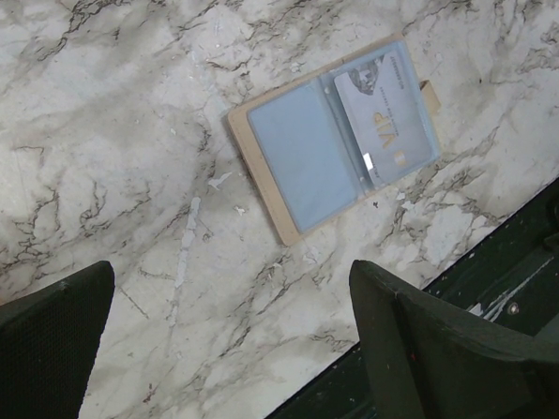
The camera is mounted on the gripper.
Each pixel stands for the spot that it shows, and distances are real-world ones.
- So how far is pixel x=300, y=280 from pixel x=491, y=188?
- approximately 0.200 m
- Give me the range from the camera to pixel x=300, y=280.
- approximately 0.311 m
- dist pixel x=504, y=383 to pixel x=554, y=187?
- approximately 0.421 m
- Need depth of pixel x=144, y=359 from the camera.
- approximately 0.269 m
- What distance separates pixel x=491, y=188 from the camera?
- approximately 0.379 m
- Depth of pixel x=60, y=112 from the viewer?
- approximately 0.235 m
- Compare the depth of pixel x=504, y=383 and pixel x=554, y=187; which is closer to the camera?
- pixel x=504, y=383
